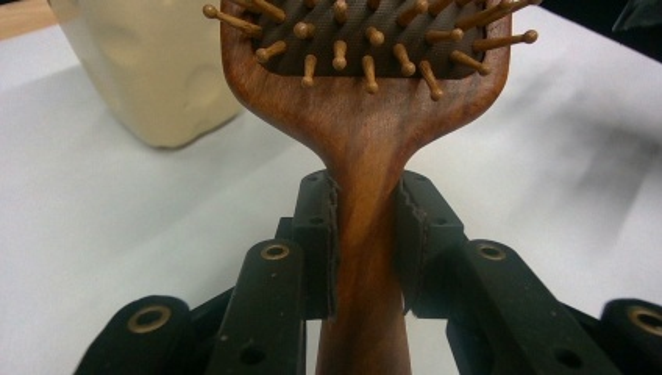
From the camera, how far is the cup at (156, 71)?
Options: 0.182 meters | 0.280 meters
0.182 meters
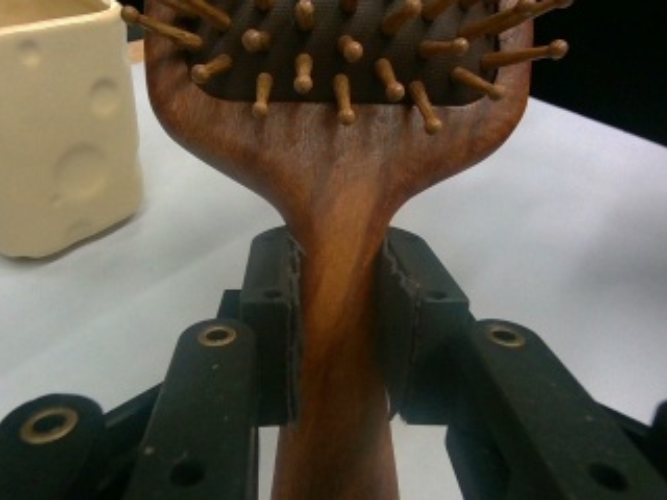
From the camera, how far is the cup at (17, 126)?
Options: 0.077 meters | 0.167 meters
0.167 meters
